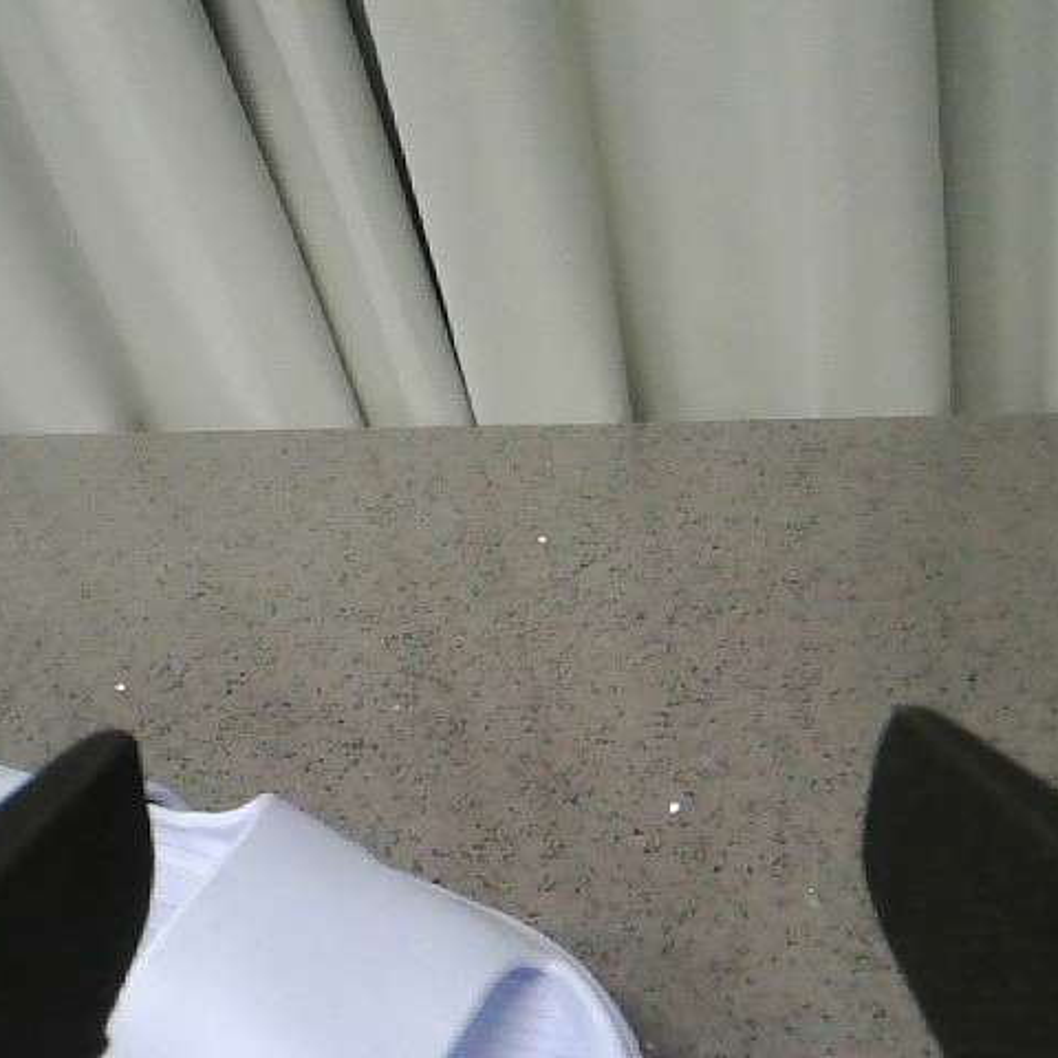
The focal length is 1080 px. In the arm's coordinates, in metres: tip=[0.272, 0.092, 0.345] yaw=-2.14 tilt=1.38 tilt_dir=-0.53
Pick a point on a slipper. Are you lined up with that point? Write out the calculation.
Slipper: pixel (285, 942)
Spot straight below the gripper: below the picture
Offset right in the picture ≈ -0.084 m
Offset up in the picture ≈ 0.088 m
Picture right, in the arm's axes = (cos(yaw), sin(yaw)) = (cos(-2.14), sin(-2.14)) = (-0.539, -0.842)
Picture up, in the arm's axes = (-sin(yaw), cos(yaw)) = (0.842, -0.539)
Move = offset right × picture right + offset up × picture up = -0.084 × (-0.539, -0.842) + 0.088 × (0.842, -0.539) = (0.119, 0.023) m
New position = tip + move = (0.272, 0.092) + (0.119, 0.023) = (0.391, 0.115) m
Length of the move = √(0.119² + 0.023²) = 0.121 m
Lined up (within 0.02 m)? 0.121 ≥ 0.02, so no
